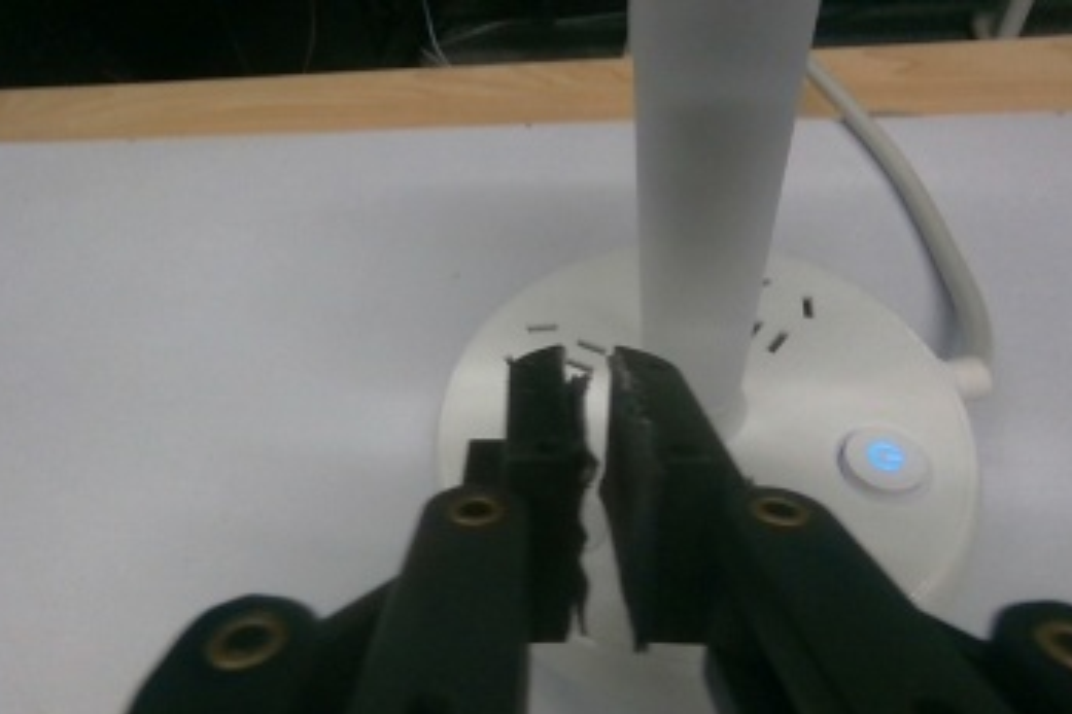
**The round button is how far from the camera? Round it. Say it as you would aloud.**
thirteen centimetres

